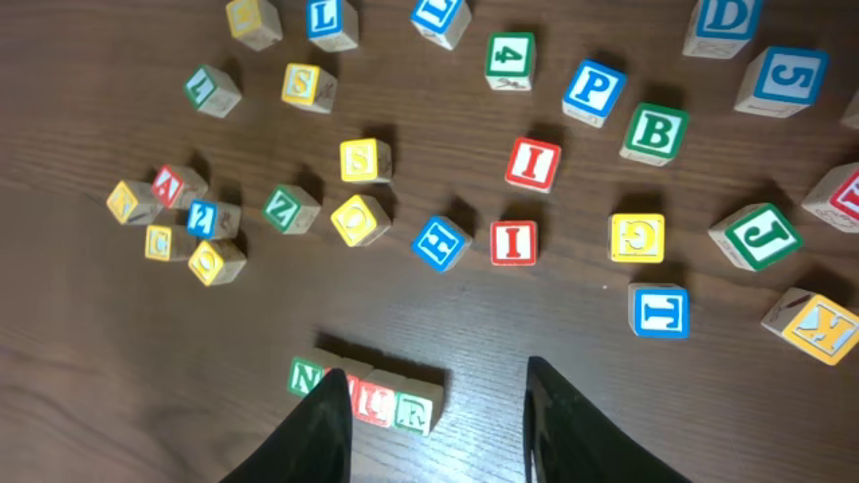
(1) How far to the left or right of where the gripper is pointing is the green-edged cube located at 658,126?
Solution: 5.6 in right, roughly.
(2) As the gripper's camera sees it, which way, up or down, to aim at the green-edged cube located at 658,126?
Solution: Go up to aim at the green-edged cube located at 658,126.
(3) State whether the yellow-faced cube located at 636,228 appears left or right of the gripper.
Solution: Right, as far as I can tell.
(4) How far does the hand need to go straight ahead to be even with the green-edged cube located at 658,126?
Solution: 7.9 in from the fingertips.
(5) How far does the arm still need to advance before the fingertips are even with the yellow-faced cube located at 636,228?
Solution: Roughly 7.0 in.
